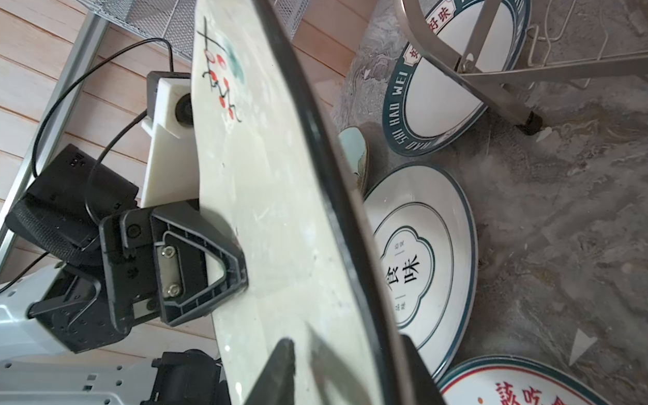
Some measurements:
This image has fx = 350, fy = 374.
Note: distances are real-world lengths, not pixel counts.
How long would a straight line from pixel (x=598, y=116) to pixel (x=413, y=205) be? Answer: 16.9 cm
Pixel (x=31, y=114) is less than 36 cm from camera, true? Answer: no
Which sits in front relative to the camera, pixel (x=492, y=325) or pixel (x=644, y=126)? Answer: pixel (x=644, y=126)
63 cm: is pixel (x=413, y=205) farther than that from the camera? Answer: no
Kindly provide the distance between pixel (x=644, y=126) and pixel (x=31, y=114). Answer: 81.3 cm
